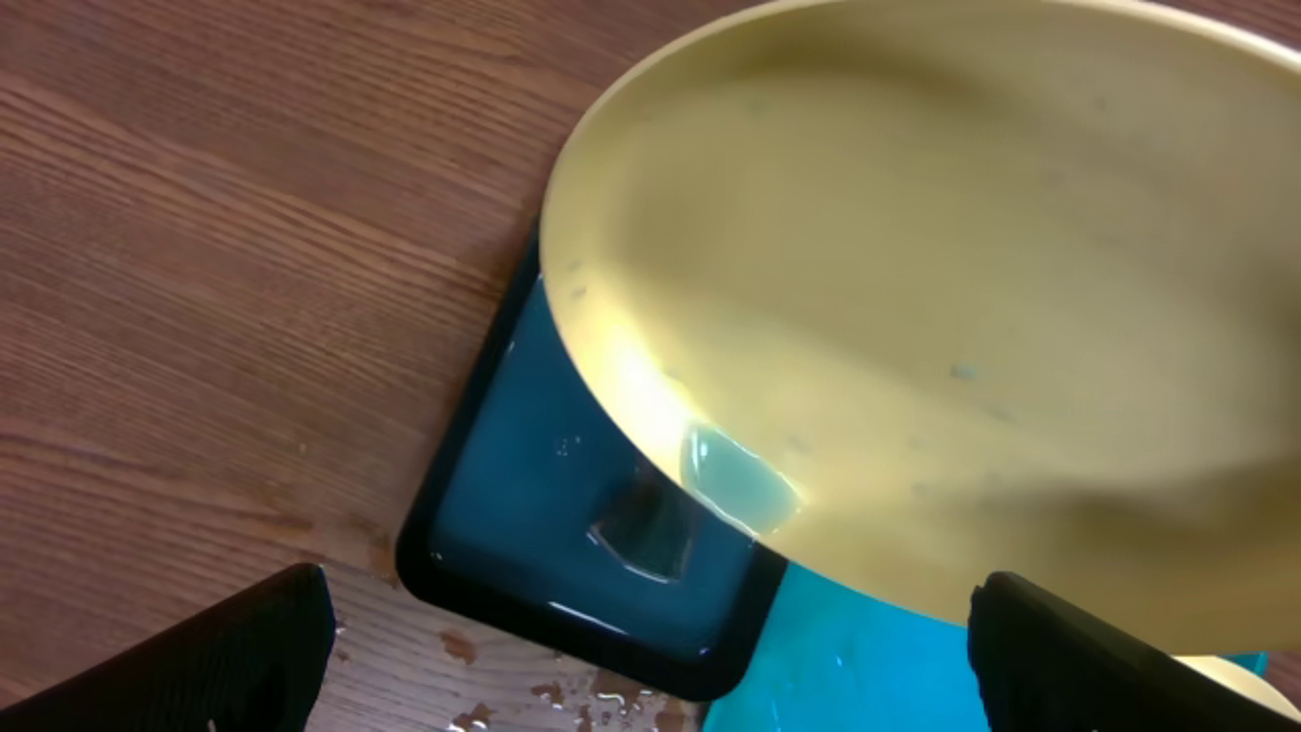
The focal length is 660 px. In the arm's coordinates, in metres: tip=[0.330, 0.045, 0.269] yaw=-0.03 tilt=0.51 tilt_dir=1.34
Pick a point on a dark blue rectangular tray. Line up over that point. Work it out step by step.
Dark blue rectangular tray: at (488, 472)
Where the gripper would land: (595, 450)
Offset right in the picture ≈ -0.058 m
Offset up in the picture ≈ -0.013 m
Picture right, in the arm's axes = (cos(yaw), sin(yaw)) = (cos(-0.03), sin(-0.03)) = (1.000, -0.030)
Picture up, in the arm's axes = (-sin(yaw), cos(yaw)) = (0.030, 1.000)
Move = offset right × picture right + offset up × picture up = -0.058 × (1.000, -0.030) + (-0.013) × (0.030, 1.000) = (-0.058, -0.011) m
Goal = tip + move = (0.330, 0.045) + (-0.058, -0.011) = (0.272, 0.034) m
Length of the move = √((-0.058)² + (-0.011)²) = 0.059 m
Already lined up (within 0.02 m)? 0.059 ≥ 0.02, so no
